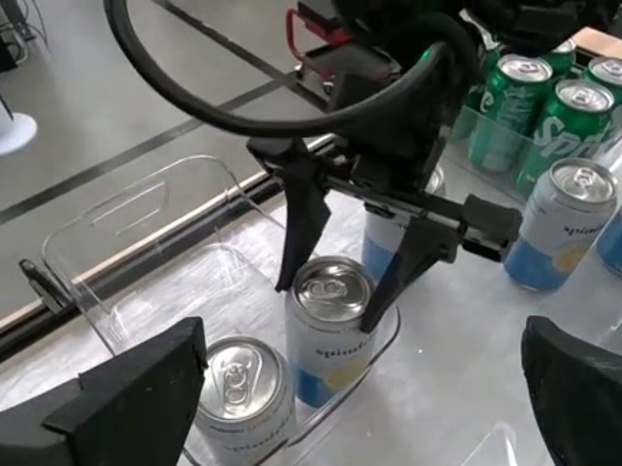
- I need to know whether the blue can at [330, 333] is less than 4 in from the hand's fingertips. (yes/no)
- No
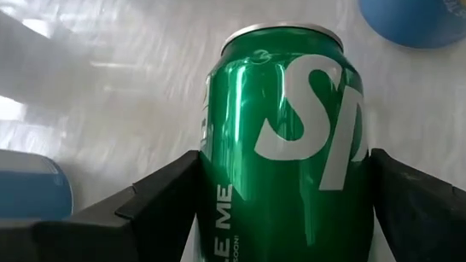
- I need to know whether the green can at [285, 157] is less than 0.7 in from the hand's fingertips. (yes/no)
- No
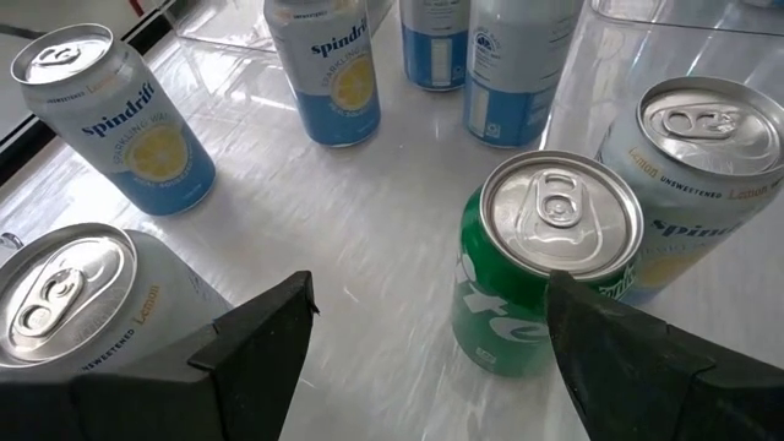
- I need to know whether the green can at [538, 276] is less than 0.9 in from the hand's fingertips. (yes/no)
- No
